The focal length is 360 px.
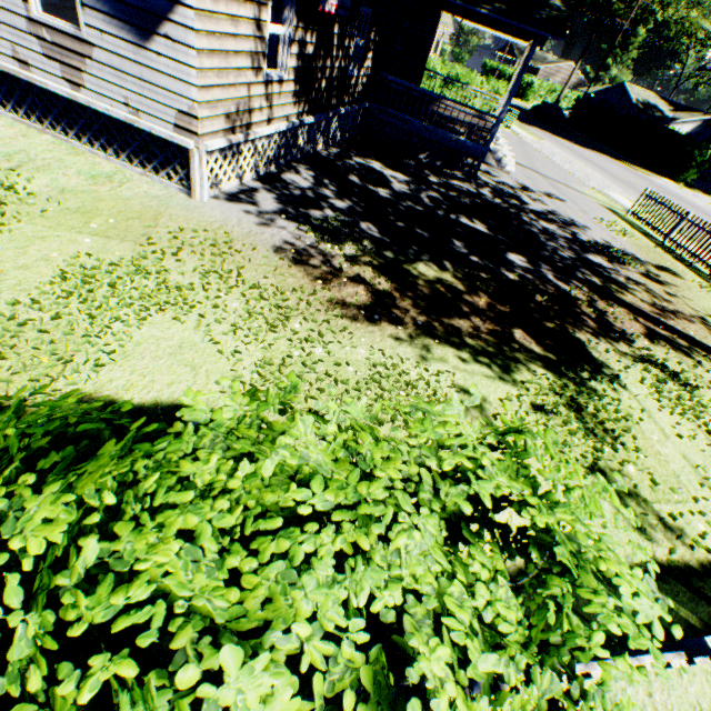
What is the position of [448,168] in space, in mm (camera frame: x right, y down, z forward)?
(3708, -7483, 14211)

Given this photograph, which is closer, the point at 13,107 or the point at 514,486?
the point at 514,486

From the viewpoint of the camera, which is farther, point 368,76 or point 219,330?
point 368,76

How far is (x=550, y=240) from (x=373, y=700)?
41.6 feet

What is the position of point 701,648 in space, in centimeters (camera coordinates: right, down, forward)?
(221, 187, 227)

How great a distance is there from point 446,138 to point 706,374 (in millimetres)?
11360

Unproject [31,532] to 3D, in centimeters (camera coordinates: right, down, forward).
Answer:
(-99, 54, 108)

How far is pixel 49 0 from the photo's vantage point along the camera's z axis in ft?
37.8

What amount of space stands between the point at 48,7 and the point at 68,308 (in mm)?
13839

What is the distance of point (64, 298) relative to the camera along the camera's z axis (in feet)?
14.5

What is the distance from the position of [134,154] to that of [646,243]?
17.4 meters

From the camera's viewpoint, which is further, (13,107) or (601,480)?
(13,107)

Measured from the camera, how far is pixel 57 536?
1.09m

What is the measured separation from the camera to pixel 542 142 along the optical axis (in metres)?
26.8

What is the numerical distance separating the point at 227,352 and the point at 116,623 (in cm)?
380

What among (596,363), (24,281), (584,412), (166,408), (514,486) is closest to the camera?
(514,486)

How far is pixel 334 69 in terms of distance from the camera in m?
10.1

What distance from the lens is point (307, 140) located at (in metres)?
10.5

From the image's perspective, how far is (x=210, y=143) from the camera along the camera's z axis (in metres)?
6.51

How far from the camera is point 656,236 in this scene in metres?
15.4

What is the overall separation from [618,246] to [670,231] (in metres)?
4.08

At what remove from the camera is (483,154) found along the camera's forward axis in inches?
535

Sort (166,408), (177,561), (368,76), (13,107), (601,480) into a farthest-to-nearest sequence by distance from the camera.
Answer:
(368,76), (13,107), (166,408), (601,480), (177,561)
